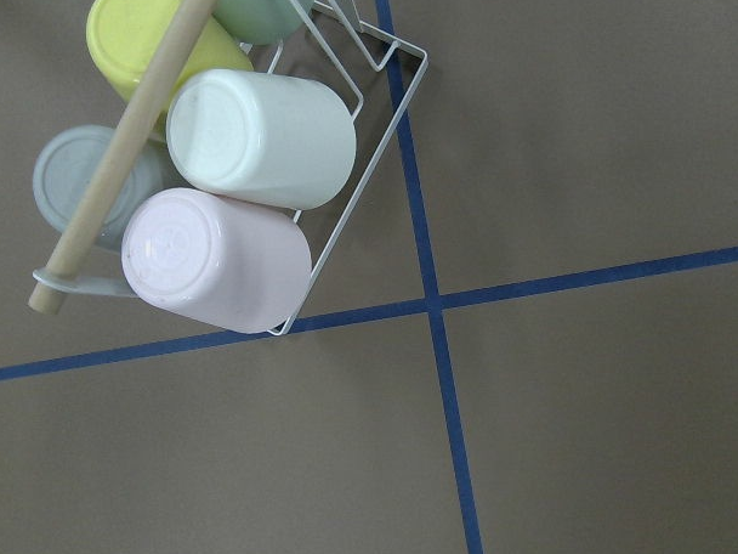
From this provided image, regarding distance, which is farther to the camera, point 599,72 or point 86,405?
point 86,405

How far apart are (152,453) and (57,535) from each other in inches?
4.09

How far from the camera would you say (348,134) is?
315 millimetres

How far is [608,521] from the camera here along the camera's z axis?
0.374 meters

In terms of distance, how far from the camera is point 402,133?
409 mm

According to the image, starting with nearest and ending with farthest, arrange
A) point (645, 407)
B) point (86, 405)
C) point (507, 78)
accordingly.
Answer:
point (645, 407) < point (507, 78) < point (86, 405)

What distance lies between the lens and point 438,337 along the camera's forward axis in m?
0.398

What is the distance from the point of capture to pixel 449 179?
0.403m

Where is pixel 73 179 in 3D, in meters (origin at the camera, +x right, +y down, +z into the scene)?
(-0.144, -0.048, 0.274)

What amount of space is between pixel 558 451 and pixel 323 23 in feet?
1.148

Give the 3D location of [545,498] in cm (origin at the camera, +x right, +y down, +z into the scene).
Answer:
(11.9, 15.0, 38.1)

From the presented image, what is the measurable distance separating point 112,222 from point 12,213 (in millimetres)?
247

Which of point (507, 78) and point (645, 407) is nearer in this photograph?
point (645, 407)

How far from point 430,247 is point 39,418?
33.5cm

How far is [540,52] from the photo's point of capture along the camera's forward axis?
0.396 metres

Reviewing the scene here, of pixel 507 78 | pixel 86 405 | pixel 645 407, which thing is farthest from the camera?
pixel 86 405

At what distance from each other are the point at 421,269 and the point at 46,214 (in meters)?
0.235

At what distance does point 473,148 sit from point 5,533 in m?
0.470

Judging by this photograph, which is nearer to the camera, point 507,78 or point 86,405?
point 507,78

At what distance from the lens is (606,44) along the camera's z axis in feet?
1.278

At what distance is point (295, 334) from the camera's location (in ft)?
1.359

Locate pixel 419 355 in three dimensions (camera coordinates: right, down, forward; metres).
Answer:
(0.036, 0.055, 0.400)

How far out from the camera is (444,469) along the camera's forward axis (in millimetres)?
393
